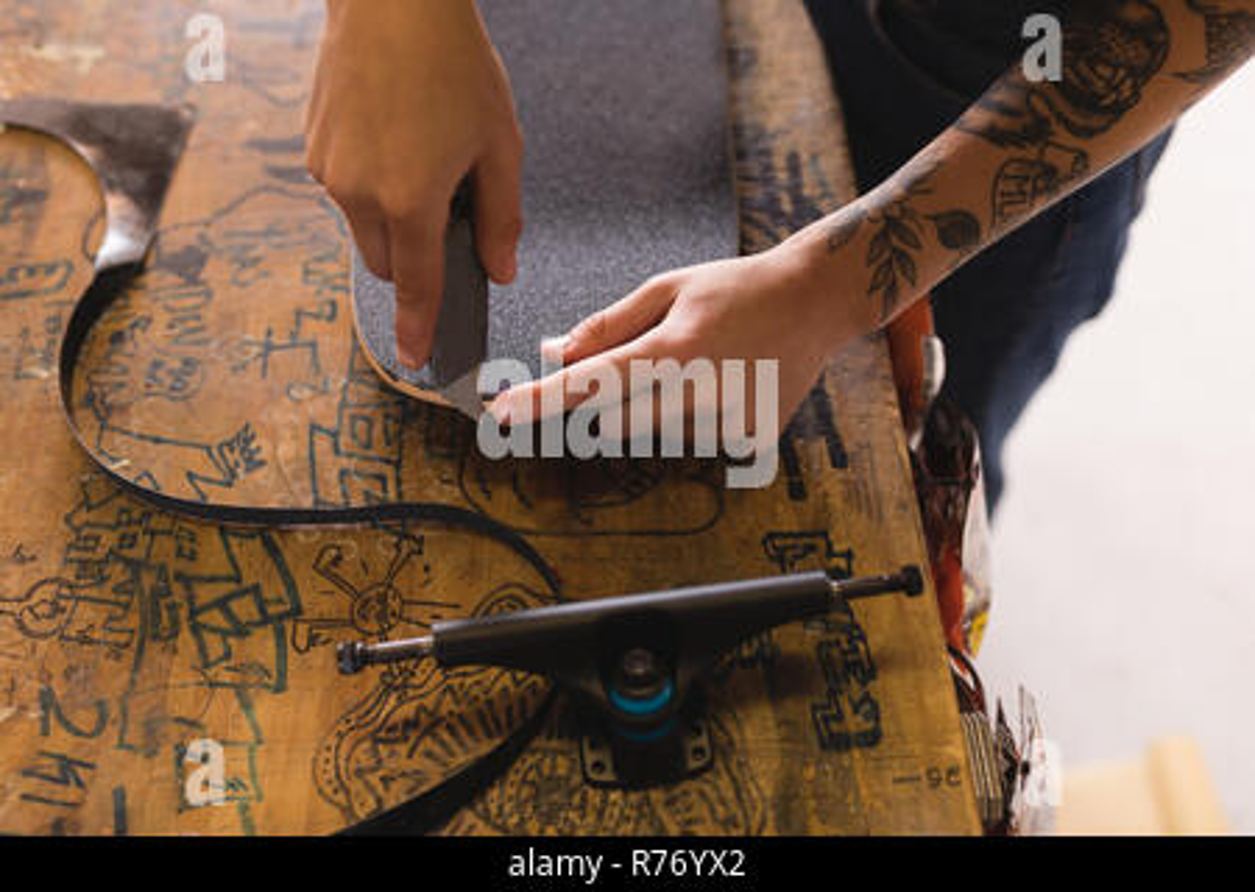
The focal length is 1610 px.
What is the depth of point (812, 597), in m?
0.572
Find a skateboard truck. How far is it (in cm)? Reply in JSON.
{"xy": [634, 662], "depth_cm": 55.3}
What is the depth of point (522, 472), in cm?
64.0
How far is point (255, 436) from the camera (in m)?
0.652
